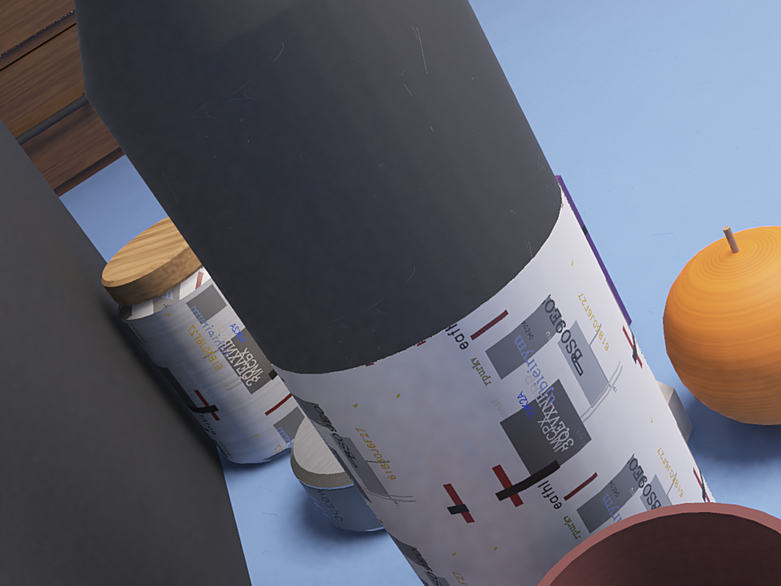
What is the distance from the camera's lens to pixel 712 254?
0.370 m

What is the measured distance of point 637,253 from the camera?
0.528 meters

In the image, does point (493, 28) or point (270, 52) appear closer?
point (270, 52)

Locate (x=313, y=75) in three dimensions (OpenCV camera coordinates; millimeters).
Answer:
(-15, -43, 206)

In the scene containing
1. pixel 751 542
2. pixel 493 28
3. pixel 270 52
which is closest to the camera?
pixel 270 52

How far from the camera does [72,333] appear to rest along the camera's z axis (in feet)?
1.411

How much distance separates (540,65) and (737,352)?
0.529m

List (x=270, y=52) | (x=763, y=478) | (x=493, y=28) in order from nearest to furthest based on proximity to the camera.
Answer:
(x=270, y=52), (x=763, y=478), (x=493, y=28)

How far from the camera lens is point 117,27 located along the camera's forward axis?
0.211 m

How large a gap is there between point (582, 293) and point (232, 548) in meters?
0.271

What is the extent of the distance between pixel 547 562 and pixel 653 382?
0.057m

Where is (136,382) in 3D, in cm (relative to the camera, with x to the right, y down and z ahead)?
(-11.9, 4.2, 48.8)

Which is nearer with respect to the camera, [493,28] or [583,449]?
[583,449]

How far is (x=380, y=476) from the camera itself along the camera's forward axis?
0.261m

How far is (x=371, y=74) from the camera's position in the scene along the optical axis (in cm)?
21.0

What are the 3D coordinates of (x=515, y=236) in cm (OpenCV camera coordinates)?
(2.8, -1.3, 23.5)

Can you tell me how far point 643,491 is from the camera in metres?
0.268

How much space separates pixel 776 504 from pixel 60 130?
44.88 inches

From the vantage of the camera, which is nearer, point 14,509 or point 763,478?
point 14,509

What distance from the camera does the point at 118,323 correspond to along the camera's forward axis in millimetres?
532

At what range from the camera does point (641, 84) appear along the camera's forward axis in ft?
2.306

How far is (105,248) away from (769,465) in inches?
31.24
